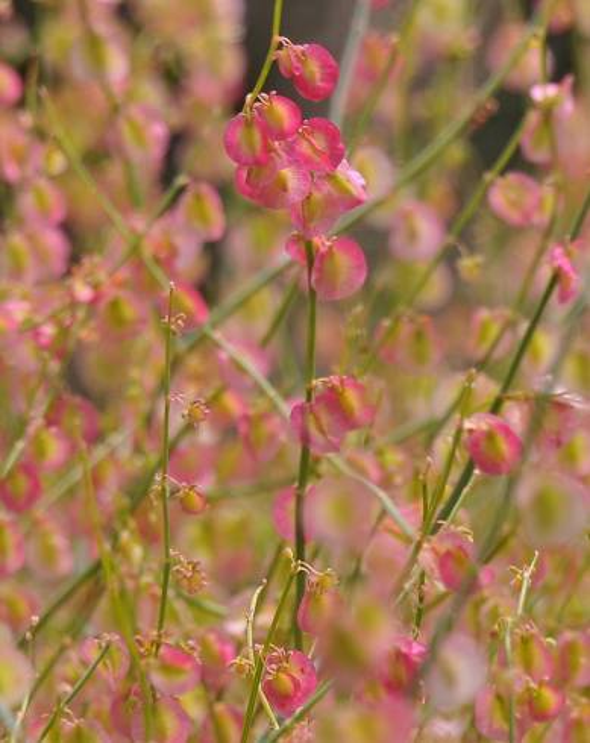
<question>Guess how far the thin stem seen at x=305, y=445 is from the lens.</question>
<answer>0.424 meters.</answer>
